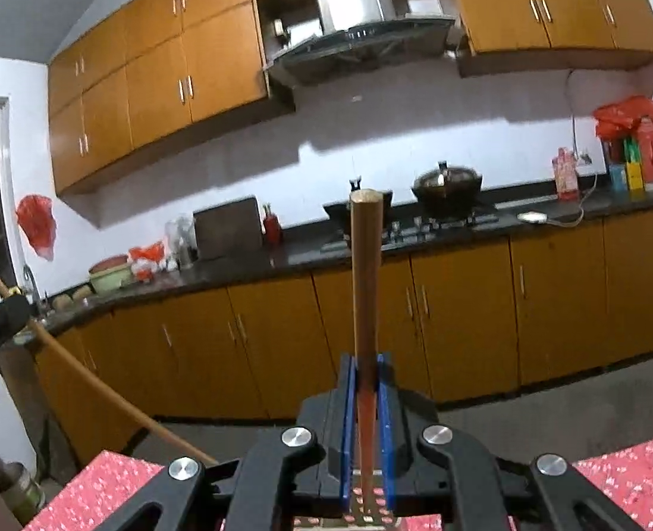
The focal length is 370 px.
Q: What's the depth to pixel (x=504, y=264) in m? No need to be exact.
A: I'd estimate 1.2 metres.
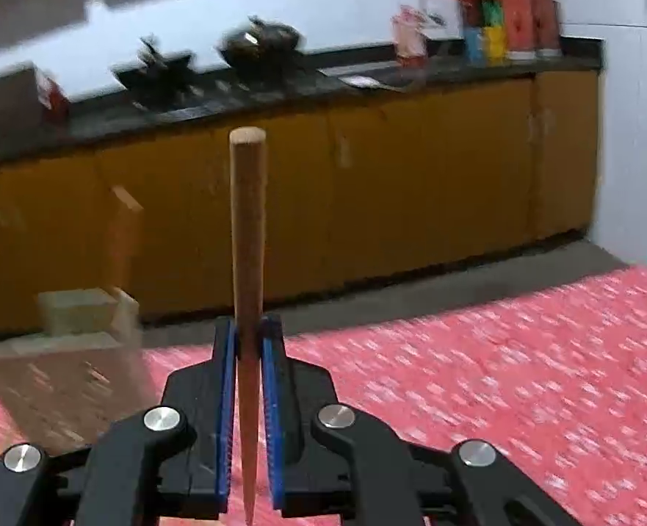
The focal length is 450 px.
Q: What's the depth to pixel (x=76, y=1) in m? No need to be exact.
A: I'd estimate 1.5 metres.
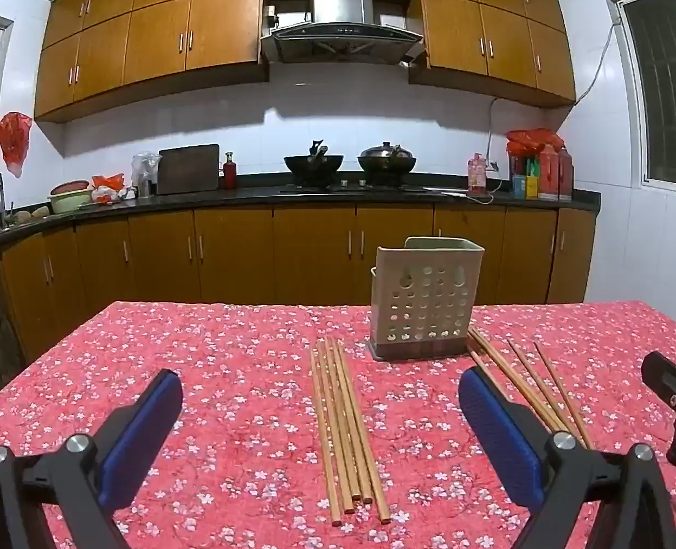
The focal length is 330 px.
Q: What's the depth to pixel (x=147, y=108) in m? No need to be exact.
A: I'd estimate 1.8 metres.
